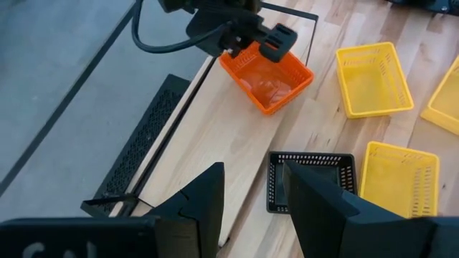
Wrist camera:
Would lining up on the black basket at [333, 165] mean heading right? Return a boolean.
=> True
Measure how far the orange basket at [273, 82] is from the gripper's fingertips. Measure in metres.
=> About 0.428 m straight-line.
How far must you still advance to be level with the black basket at [333, 165] (metres)?
=> 0.316 m ahead.
